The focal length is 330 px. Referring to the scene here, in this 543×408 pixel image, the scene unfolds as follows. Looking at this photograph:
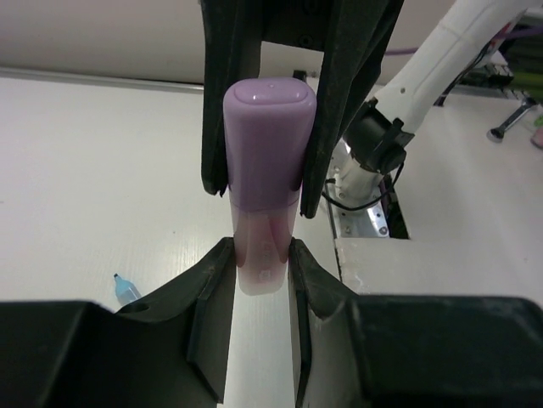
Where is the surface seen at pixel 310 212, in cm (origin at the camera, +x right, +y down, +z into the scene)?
(1.2, 0.1, 10.3)

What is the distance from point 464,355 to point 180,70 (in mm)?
753

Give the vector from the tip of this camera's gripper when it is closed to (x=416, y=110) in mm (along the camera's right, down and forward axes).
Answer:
(181, -136, 255)

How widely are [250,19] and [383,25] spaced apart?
0.052 m

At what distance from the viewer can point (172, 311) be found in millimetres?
70

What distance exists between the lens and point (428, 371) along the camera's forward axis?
30 mm

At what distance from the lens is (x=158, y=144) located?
0.563 m

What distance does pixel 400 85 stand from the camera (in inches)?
15.98

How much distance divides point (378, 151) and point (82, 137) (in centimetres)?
46.9

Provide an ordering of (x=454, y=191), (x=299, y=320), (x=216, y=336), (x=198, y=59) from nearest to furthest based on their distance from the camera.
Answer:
(x=299, y=320) → (x=216, y=336) → (x=454, y=191) → (x=198, y=59)

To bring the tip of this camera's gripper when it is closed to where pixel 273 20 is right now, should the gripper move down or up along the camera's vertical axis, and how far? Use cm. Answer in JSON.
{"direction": "up", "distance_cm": 9.4}

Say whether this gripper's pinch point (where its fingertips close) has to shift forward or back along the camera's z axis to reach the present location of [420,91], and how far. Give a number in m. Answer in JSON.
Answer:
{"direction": "forward", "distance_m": 0.245}

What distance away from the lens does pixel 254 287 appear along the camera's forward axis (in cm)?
15.9

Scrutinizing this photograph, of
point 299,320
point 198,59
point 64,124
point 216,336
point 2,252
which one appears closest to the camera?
point 299,320

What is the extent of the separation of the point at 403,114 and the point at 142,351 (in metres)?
0.425

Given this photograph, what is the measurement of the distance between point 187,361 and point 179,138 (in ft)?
1.814

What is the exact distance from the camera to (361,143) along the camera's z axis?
442 millimetres

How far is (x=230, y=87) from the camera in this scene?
89mm

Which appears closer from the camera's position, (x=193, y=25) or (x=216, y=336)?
(x=216, y=336)

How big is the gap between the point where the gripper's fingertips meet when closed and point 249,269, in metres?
0.012

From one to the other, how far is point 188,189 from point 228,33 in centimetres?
45.1

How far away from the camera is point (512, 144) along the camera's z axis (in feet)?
2.364

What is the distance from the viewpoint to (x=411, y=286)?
0.482m

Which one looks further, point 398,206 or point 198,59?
point 198,59

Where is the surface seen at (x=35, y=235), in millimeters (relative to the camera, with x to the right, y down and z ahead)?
(-318, 36, 437)

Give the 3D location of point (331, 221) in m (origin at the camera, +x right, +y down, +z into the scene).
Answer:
(0.092, 0.021, 0.532)
